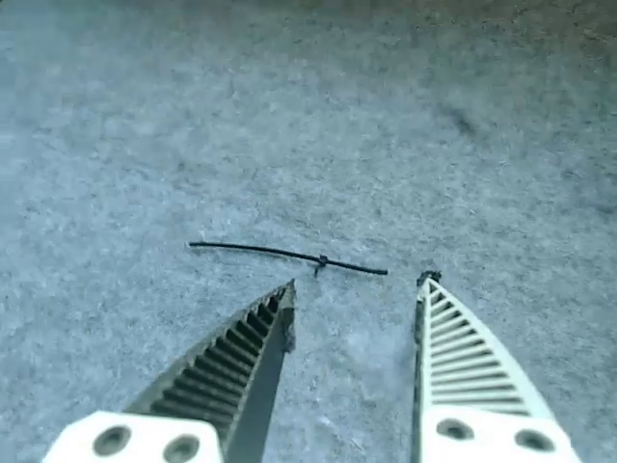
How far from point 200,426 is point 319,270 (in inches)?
6.14

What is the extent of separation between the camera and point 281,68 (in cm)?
31.7

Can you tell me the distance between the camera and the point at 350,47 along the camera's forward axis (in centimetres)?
32.2

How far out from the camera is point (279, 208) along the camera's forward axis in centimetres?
25.4

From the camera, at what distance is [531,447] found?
74 millimetres

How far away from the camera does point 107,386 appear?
8.22 inches

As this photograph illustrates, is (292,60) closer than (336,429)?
No

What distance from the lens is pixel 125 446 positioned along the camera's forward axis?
0.073 metres

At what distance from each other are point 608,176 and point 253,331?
0.764 feet

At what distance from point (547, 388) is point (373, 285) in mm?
88

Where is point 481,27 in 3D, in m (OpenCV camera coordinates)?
(0.127, -0.149, 0.321)

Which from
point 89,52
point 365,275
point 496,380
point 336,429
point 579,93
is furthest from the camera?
point 89,52

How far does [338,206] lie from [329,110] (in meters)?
0.078

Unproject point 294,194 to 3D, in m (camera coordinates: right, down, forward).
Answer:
(-0.008, -0.022, 0.258)

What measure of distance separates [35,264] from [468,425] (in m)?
0.253

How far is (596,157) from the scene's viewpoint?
9.94 inches

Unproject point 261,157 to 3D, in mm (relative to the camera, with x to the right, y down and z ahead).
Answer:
(-29, -46, 275)

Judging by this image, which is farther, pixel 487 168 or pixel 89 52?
pixel 89 52

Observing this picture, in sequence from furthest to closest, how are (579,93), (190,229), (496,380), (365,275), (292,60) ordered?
1. (292,60)
2. (579,93)
3. (190,229)
4. (365,275)
5. (496,380)

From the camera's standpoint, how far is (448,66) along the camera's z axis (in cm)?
30.3

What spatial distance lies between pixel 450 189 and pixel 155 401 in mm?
206

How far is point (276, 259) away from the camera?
9.29 inches

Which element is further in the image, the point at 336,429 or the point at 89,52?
the point at 89,52
